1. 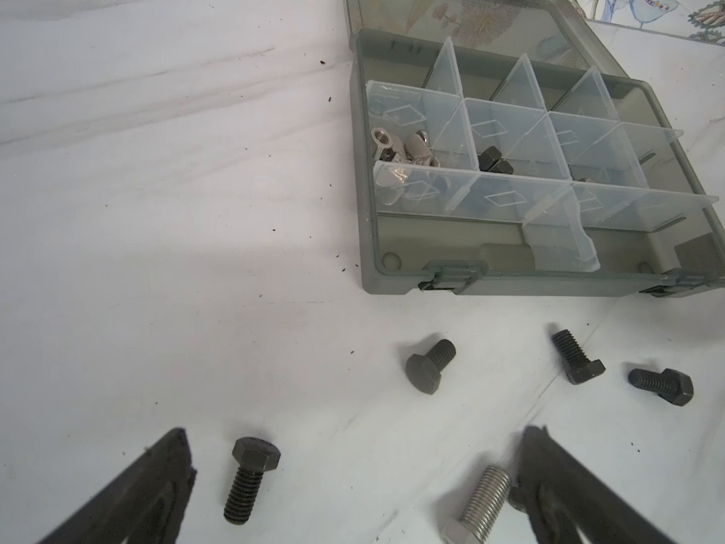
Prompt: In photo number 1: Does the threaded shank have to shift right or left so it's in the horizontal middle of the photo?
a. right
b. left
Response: b. left

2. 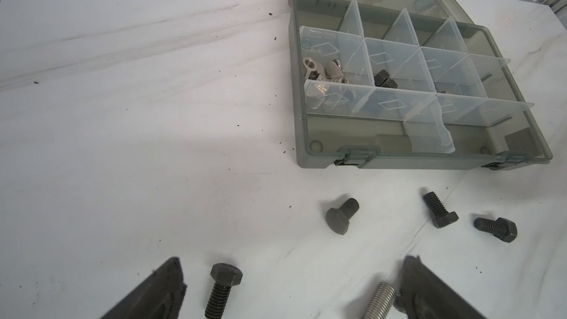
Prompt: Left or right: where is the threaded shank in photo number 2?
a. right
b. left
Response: a. right

